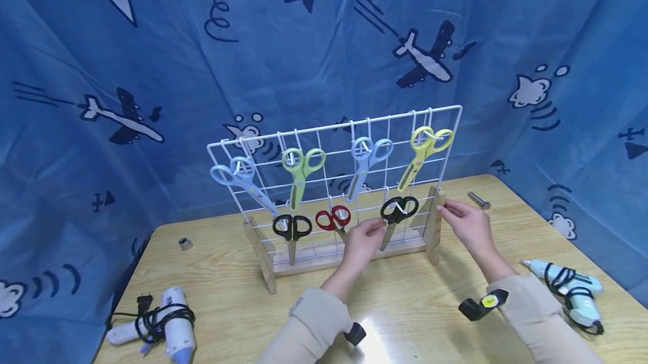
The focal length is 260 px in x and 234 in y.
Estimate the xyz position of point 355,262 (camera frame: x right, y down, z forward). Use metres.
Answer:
(0.051, 0.145, 0.413)

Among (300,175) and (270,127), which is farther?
(270,127)

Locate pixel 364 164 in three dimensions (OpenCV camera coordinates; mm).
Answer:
(60, -30, 375)

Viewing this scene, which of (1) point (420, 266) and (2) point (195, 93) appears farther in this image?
(1) point (420, 266)

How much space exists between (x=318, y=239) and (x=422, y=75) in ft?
1.58

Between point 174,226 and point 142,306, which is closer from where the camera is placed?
point 142,306

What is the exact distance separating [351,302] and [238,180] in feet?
1.17

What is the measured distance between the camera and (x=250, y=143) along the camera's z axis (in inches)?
22.67

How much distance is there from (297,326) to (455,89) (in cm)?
58.7

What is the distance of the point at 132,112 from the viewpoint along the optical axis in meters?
0.50

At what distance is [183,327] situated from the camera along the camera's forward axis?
462mm

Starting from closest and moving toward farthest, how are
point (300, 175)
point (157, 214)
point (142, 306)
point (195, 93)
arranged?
point (300, 175), point (195, 93), point (142, 306), point (157, 214)

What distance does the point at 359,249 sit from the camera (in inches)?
16.62

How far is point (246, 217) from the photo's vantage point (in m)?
0.45

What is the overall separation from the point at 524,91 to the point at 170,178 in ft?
2.67

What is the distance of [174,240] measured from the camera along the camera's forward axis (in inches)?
26.75

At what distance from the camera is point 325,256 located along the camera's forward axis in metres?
0.56

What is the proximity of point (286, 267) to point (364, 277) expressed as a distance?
0.17 meters

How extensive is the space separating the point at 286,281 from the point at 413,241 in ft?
0.97

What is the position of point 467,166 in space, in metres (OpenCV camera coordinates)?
(0.401, -0.050, 0.715)

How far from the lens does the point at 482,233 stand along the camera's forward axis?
0.40 m

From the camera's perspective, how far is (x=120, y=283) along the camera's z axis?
572 mm

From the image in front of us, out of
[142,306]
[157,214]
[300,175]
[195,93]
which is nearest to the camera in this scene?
[300,175]
